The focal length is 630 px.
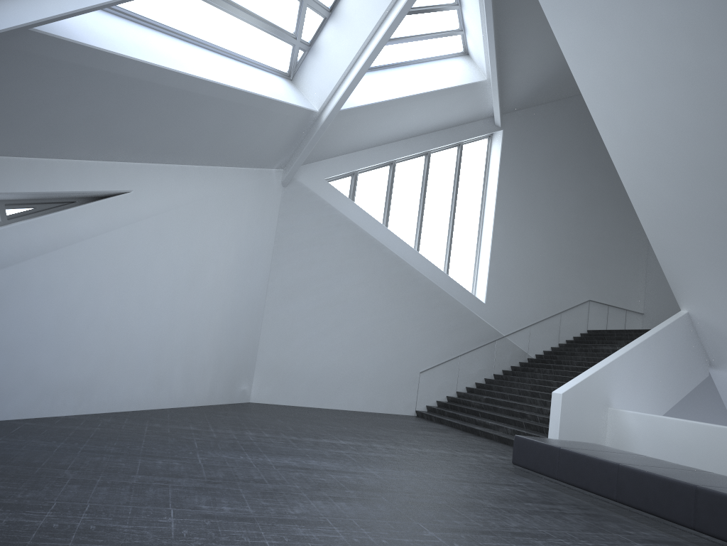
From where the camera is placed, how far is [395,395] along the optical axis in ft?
59.5

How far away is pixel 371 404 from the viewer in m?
17.7

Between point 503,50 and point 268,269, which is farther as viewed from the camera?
point 503,50

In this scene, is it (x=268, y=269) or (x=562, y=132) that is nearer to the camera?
(x=268, y=269)

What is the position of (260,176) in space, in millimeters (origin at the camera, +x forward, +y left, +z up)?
(15071, 2473, 2303)

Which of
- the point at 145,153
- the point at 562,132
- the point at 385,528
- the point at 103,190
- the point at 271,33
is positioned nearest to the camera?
the point at 385,528

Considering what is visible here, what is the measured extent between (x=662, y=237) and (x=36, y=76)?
13.1 metres

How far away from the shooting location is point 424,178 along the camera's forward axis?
19.7m

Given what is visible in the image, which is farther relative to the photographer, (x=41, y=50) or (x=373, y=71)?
(x=373, y=71)

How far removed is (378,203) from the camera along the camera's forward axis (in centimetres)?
1883

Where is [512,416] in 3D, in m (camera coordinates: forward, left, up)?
(15.61, -3.69, -3.55)

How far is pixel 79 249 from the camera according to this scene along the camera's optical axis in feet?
30.5

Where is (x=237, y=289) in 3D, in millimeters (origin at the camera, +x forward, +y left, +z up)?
(14428, 2888, -382)

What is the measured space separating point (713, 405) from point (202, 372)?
1722 centimetres

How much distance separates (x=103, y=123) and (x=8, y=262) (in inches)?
96.0

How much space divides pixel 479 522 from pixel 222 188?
937cm

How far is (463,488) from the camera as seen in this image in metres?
7.68

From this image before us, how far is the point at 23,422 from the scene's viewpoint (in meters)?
8.23

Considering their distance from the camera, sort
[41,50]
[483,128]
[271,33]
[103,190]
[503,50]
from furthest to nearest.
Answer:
[483,128] → [503,50] → [271,33] → [103,190] → [41,50]

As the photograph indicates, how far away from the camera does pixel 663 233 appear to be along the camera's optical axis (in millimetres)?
14477

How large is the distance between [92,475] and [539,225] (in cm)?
1851

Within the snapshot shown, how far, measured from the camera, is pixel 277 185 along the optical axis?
16.1 meters

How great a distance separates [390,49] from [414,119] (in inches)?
89.7
